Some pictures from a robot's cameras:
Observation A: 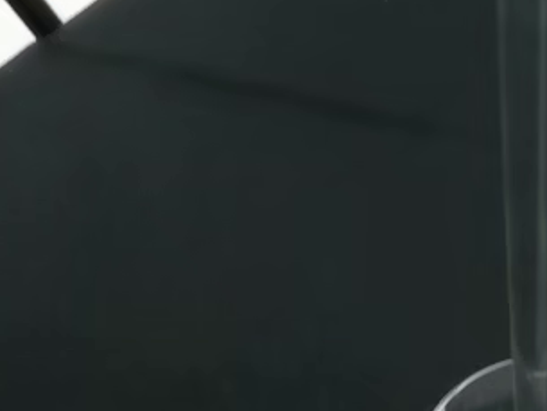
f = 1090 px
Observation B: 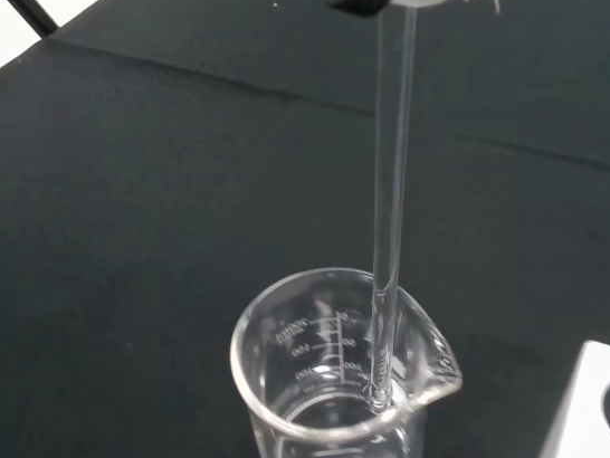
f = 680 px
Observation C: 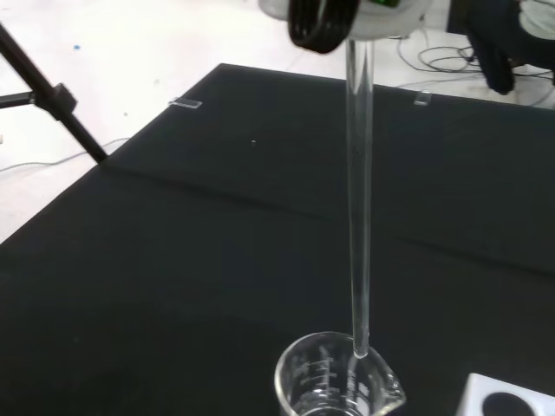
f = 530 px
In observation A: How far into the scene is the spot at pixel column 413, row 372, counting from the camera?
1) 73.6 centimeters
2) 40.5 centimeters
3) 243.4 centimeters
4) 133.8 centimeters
2
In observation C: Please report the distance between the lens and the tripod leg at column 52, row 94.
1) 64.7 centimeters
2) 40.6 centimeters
1
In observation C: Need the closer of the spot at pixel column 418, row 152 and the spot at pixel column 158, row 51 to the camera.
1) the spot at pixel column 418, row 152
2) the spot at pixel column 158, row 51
1
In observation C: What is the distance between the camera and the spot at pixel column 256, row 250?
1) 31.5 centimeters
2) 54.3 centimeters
2
